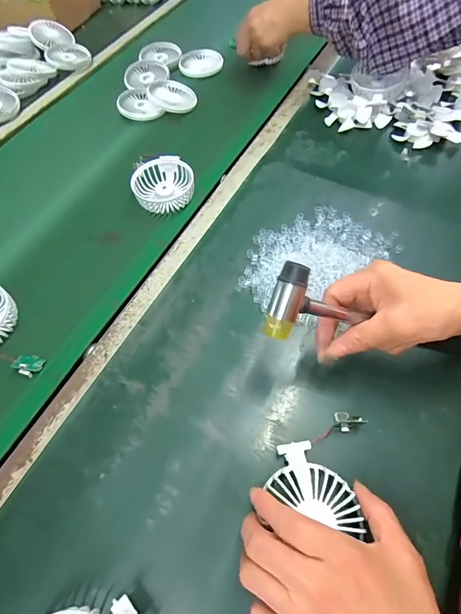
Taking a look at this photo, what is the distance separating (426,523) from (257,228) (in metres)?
0.366

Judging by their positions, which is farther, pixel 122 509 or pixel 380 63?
pixel 380 63

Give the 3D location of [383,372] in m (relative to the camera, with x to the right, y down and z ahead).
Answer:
(0.167, 0.072, 0.374)

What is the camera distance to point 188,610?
27.6 cm

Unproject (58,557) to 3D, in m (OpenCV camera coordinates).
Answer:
(-0.146, 0.213, 0.291)

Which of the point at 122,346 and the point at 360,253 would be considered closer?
the point at 122,346

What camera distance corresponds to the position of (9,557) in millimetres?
294

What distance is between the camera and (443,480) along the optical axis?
313 millimetres

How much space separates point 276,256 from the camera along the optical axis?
1.390ft

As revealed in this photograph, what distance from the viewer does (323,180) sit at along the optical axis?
19.87 inches

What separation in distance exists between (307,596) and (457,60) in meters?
0.806

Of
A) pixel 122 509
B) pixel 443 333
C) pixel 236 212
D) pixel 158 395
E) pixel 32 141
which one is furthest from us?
pixel 32 141

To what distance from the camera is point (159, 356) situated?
1.244 ft

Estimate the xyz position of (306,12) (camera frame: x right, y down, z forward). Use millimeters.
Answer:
(120, -464, 539)

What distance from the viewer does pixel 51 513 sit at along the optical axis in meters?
0.308

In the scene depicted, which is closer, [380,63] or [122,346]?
[122,346]

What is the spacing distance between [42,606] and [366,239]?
49.0 cm

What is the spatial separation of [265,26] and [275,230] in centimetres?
37.7

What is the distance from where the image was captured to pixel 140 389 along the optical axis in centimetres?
36.0

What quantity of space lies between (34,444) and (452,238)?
558mm

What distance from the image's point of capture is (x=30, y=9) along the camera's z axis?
757mm

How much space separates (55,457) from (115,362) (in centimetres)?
10.6

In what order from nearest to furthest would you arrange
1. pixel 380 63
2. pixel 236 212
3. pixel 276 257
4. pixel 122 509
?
1. pixel 122 509
2. pixel 276 257
3. pixel 236 212
4. pixel 380 63
